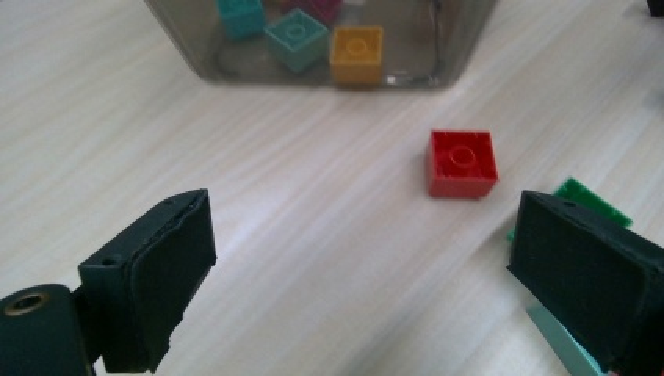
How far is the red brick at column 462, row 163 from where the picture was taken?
Around 7.4 inches
